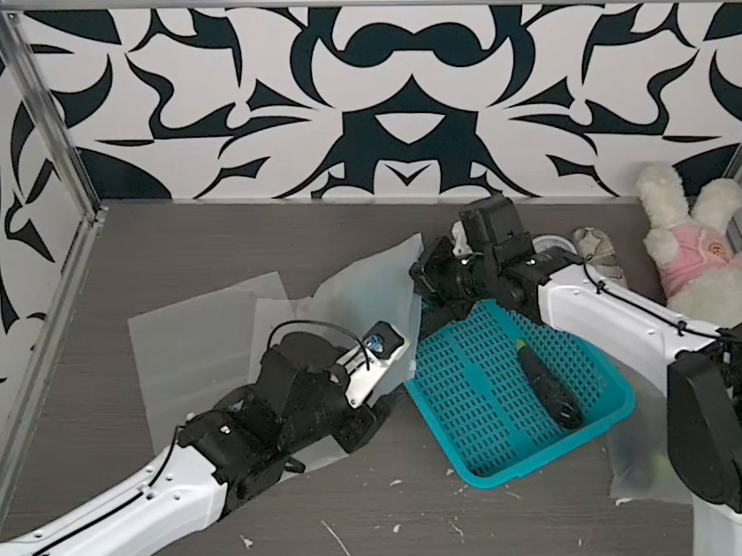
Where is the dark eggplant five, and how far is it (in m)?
(560, 401), 0.931 m
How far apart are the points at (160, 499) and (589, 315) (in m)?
0.41
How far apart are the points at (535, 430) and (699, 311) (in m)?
0.30
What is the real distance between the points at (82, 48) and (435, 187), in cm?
62.6
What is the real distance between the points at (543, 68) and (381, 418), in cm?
64.6
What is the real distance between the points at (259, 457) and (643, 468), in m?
0.55
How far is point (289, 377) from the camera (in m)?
0.59
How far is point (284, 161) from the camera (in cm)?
118.9
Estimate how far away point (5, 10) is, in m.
0.94
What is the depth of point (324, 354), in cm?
62.9
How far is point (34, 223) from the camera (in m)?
1.08
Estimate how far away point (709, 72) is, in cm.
107.7
